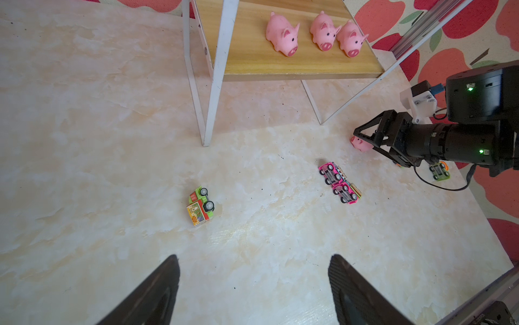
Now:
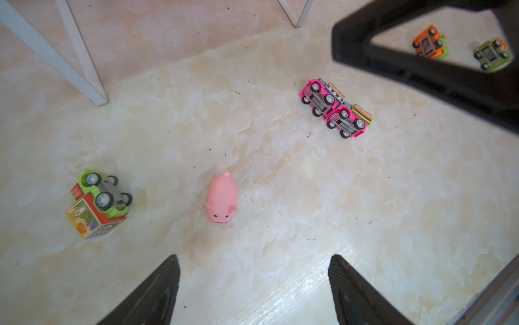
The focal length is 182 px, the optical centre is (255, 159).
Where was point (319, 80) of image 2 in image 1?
[333, 163]
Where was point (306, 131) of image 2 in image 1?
[320, 192]
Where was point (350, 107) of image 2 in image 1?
[349, 184]
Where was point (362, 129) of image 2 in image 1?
[354, 200]
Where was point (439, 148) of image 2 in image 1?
[402, 225]
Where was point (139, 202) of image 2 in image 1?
[217, 212]
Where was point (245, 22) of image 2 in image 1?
[292, 115]
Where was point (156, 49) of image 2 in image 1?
[239, 120]
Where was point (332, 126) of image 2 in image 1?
[336, 193]
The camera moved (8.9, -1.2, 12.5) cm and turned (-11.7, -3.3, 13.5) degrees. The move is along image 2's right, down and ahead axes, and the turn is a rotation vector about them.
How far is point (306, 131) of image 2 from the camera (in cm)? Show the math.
Match in image 1: (320, 192)
Lens distortion: small
Without the rotation = (320, 192) rotated by (11.7, 3.3, -13.5) degrees = (333, 138)
Parallax in x = 333 - 306 = 27 px
Pixels from centre = 333 - 255 = 78 px
Depth = (focal length * move right - pixels from centre * move ahead) / parallax = (182 * 8.9 - 78 * 12.5) / 27 = (1619.8 - 975) / 27 = 644.8 / 27 = 23.9 cm
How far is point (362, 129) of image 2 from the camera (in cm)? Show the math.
Match in image 1: (354, 200)
Lens distortion: small
Without the rotation = (354, 200) rotated by (11.7, 3.3, -13.5) degrees = (369, 137)
Parallax in y = 137 - 129 = 8 px, too small to triangulate
Depth ≈ 22.7 cm
